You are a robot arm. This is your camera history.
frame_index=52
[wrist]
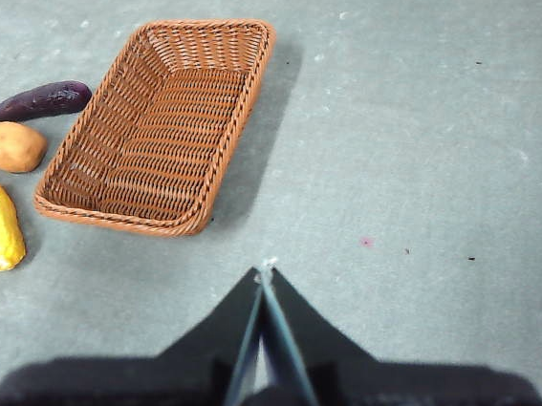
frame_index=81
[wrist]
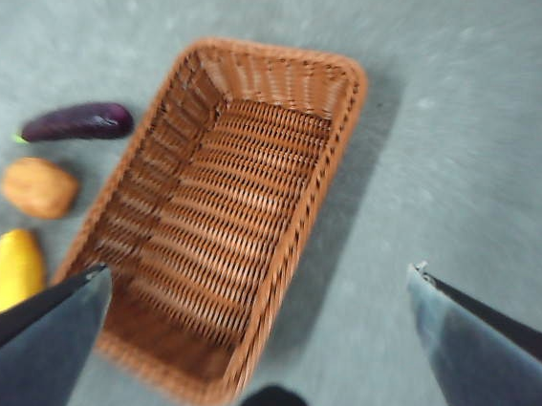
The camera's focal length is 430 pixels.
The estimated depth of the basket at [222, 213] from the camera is 39.8 centimetres.
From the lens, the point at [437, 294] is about 11.4 centimetres away.
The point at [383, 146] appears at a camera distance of 39.0 centimetres.
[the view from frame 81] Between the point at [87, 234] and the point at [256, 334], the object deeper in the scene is the point at [87, 234].
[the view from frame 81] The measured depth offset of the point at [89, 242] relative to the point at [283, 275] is 5.6 centimetres.
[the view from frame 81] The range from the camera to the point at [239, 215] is 39.1 centimetres.
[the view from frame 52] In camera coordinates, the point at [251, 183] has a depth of 46.2 centimetres.
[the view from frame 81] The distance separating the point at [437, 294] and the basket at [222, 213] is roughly 29.8 centimetres.
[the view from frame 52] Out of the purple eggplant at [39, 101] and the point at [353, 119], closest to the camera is the point at [353, 119].
